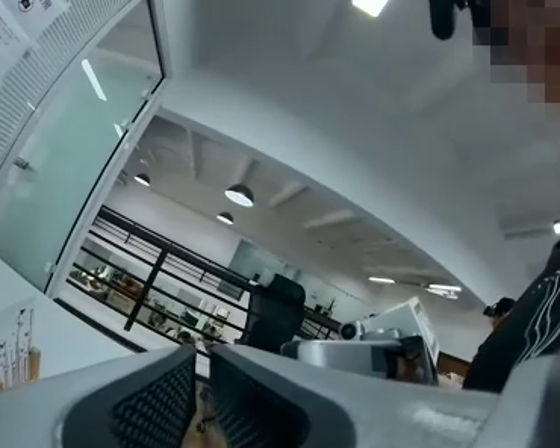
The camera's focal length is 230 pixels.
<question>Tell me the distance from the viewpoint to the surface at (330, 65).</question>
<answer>246.4 centimetres</answer>
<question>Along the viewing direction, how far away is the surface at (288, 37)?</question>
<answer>222.6 centimetres</answer>
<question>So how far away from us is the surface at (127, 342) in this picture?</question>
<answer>152.3 centimetres</answer>
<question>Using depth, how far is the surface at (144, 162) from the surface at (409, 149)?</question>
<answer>461.6 centimetres</answer>
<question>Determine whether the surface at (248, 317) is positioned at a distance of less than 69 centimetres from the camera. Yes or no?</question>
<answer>no</answer>
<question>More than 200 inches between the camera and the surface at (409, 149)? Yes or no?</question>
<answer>no</answer>
